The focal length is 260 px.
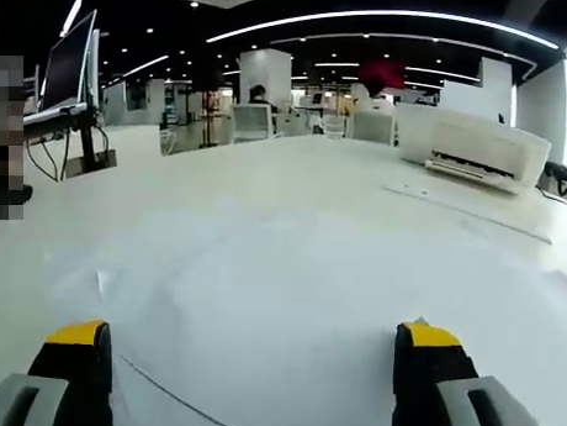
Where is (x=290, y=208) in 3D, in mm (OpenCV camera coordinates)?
(7, -5, 268)

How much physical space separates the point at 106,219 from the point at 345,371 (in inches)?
9.67

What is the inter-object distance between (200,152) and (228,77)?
4.995 meters

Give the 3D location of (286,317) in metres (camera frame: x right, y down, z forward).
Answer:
(0.003, 0.054, 0.126)

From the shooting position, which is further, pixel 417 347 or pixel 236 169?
pixel 236 169

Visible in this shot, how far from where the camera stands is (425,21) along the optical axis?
119.40 inches

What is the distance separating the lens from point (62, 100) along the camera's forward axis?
418mm

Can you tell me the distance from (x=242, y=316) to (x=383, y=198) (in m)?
0.255

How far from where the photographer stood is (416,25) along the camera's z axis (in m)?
3.303

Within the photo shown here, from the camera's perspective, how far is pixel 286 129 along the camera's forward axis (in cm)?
308.2

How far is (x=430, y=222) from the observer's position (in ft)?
0.821

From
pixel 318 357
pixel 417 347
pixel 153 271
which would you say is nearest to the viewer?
pixel 417 347

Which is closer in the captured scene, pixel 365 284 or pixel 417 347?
pixel 417 347

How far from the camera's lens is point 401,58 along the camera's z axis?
442.0 cm

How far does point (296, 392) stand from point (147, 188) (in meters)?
0.310

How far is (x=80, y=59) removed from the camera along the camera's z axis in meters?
0.368

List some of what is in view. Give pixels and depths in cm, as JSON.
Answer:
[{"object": "papers", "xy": [351, 317], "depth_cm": 12.7}]

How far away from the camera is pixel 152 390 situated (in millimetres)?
76
